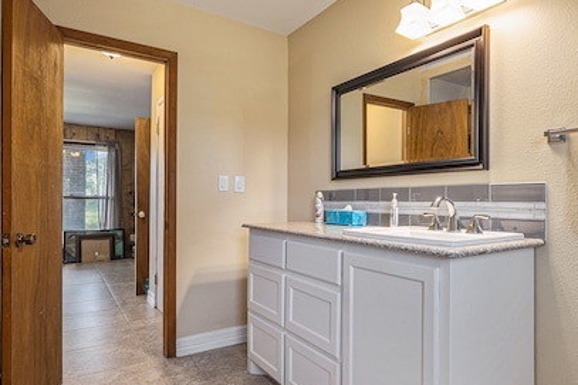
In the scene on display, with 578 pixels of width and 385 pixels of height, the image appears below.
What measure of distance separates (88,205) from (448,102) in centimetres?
693

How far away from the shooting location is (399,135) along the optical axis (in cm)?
201

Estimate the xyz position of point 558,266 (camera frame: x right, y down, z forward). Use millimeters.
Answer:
(977, 266, 1311)

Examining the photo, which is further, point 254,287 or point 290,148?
point 290,148

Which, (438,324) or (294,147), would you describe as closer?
(438,324)

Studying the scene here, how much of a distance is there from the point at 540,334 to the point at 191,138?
2294 millimetres

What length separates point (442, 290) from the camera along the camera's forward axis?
3.80ft

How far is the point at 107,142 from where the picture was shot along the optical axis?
23.8 feet

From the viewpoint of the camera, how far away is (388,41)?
208cm

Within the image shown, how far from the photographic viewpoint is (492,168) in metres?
1.54

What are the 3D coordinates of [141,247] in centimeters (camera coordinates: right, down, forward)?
(-152, 57, 444)

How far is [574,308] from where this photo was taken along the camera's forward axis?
1.27 metres

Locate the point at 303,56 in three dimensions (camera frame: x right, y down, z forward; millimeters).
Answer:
(123, -1022, 2889)

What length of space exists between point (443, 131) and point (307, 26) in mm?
1542

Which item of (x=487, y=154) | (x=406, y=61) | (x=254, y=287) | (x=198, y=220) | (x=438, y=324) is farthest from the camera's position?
(x=198, y=220)

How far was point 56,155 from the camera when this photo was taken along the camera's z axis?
2311 mm

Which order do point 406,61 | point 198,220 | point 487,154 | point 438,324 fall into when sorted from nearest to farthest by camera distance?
point 438,324
point 487,154
point 406,61
point 198,220

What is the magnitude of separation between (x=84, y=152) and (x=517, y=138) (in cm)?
726

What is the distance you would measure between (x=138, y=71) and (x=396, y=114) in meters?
2.90

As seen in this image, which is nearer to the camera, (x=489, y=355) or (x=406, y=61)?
(x=489, y=355)

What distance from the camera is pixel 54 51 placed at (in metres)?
2.29

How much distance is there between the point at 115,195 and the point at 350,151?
5.88m

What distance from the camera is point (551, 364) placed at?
1342 millimetres
